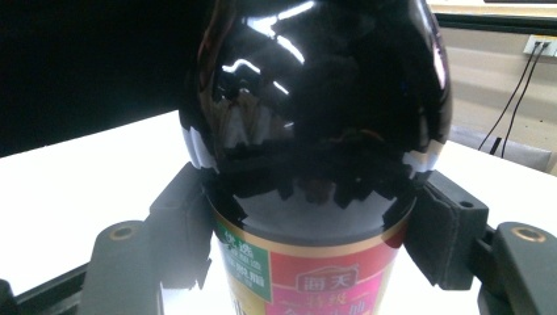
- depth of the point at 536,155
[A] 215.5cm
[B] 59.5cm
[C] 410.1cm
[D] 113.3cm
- [D] 113.3cm
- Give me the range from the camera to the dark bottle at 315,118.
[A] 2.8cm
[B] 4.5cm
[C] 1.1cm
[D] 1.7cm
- [B] 4.5cm
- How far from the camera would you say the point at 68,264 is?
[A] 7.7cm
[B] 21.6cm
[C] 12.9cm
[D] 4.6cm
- [B] 21.6cm
